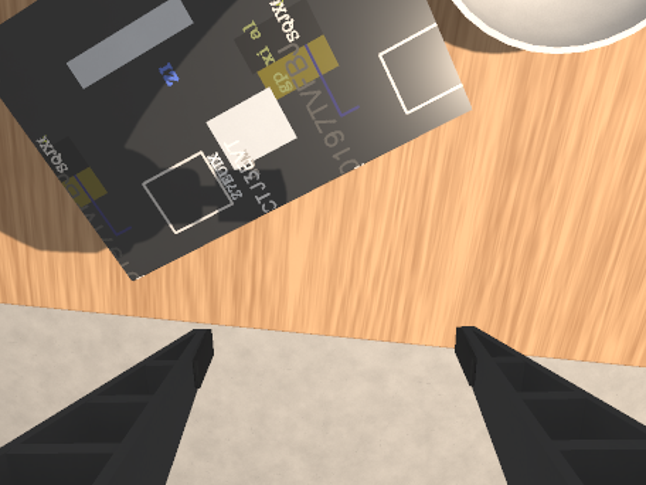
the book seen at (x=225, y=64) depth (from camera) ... 0.25m.
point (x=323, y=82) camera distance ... 0.26m.
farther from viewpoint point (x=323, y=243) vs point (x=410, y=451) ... Point (x=410, y=451).
